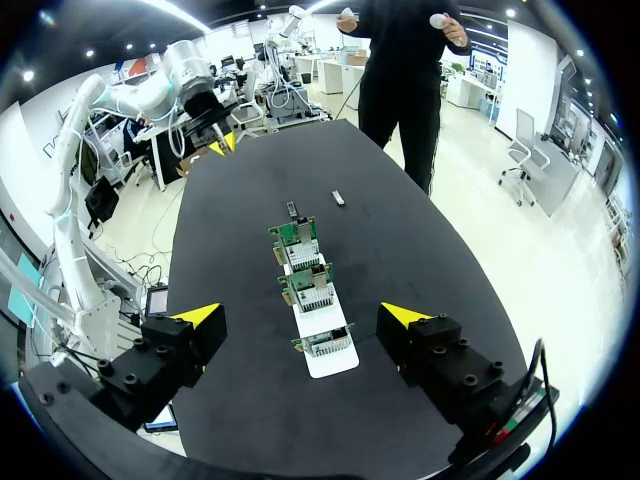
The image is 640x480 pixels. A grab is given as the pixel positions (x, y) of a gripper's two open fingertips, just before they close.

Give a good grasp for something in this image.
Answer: [[319, 316], [327, 361]]

